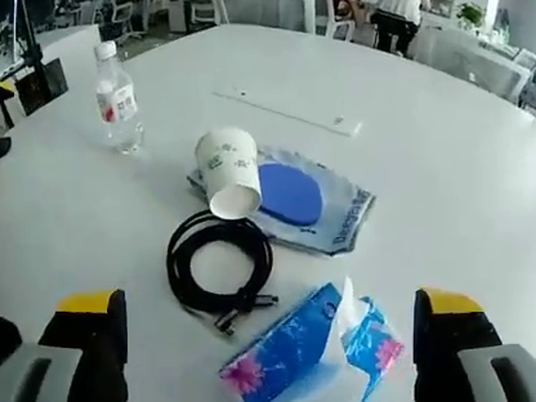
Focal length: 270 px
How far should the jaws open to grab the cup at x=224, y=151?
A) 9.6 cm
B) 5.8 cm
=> B
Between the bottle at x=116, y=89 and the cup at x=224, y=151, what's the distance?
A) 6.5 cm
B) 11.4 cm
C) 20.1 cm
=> C
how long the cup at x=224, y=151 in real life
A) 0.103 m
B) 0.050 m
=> A
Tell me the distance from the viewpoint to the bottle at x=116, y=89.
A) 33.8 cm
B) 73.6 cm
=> A
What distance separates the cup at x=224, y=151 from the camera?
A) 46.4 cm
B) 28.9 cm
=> B
